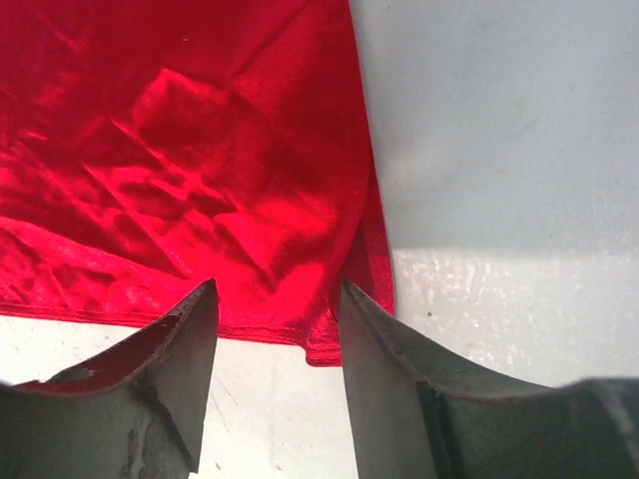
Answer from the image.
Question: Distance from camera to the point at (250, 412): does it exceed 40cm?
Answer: Nope.

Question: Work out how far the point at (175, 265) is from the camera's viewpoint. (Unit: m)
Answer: ~0.211m.

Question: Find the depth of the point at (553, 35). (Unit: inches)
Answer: ~4.4in.

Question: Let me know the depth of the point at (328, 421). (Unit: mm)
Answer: ~222mm.

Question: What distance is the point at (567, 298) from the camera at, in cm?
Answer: ~14.3cm.

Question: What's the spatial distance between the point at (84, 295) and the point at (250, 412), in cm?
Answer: ~12.6cm.

